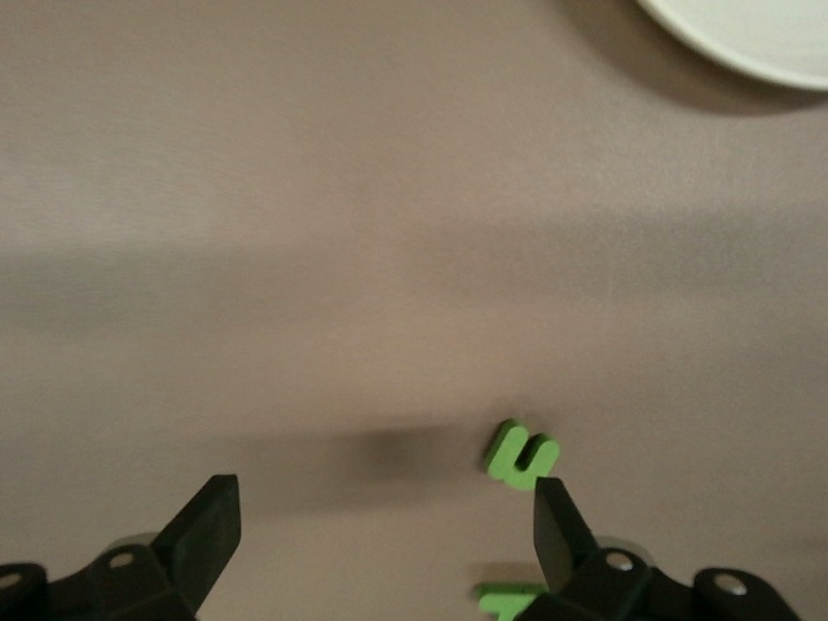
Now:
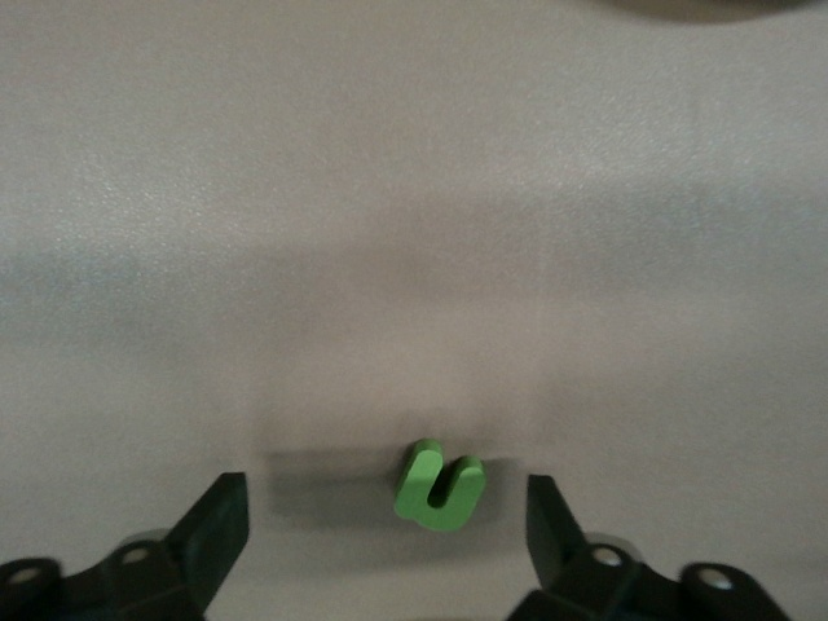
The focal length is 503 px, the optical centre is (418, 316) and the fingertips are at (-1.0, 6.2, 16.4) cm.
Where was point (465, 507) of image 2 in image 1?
[542, 472]
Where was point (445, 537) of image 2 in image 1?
[526, 495]
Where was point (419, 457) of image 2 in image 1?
[510, 432]
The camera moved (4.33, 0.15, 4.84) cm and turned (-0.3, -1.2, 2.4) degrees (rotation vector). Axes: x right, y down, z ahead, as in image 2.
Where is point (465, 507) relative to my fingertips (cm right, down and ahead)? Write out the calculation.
Match in image 1: (542, 472)
Lens distortion: small
With the camera's turn undone = (542, 472) rotated by (0.3, 1.2, -2.4) degrees = (559, 464)
Shift in x = 559 - 465 = 94 px
Pixels from centre = 559 - 418 = 141 px
Depth = (focal length · move right - pixels from centre · move ahead) / shift = (503 · 4.33 - 141 · 4.84) / 94 = (2177.99 - 682.44) / 94 = 1495.55 / 94 = 15.9 cm
Right of the camera = (x - centre x) · depth / focal length = (465 - 418) · 15.9 / 503 = 1.5 cm
Down from the camera = (y - centre y) · depth / focal length = (507 - 316) · 15.9 / 503 = 6.0 cm
From the fingertips = (right, down, depth) - fingertips = (1.5, 6.0, 15.9) - (-1.0, 6.2, 16.4) = (2.5, -0.2, -0.5) cm
Is that point where the fingertips would close? maybe
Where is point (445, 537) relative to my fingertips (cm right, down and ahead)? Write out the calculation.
Match in image 1: (526, 495)
Lens distortion: small
With the camera's turn undone = (526, 495) rotated by (0.3, 1.2, -2.4) degrees = (544, 488)
Shift in x = 544 - 445 = 99 px
Pixels from centre = 544 - 418 = 126 px
Depth = (focal length · move right - pixels from centre · move ahead) / shift = (503 · 4.33 - 126 · 4.84) / 99 = (2177.99 - 609.84) / 99 = 1568.15 / 99 = 15.8 cm
Right of the camera = (x - centre x) · depth / focal length = (445 - 418) · 15.8 / 503 = 0.8 cm
Down from the camera = (y - centre y) · depth / focal length = (537 - 316) · 15.8 / 503 = 6.9 cm
From the fingertips = (right, down, depth) - fingertips = (0.8, 6.9, 15.8) - (-1.0, 6.2, 16.4) = (1.8, 0.7, -0.6) cm
Is that point where the fingertips would close? yes
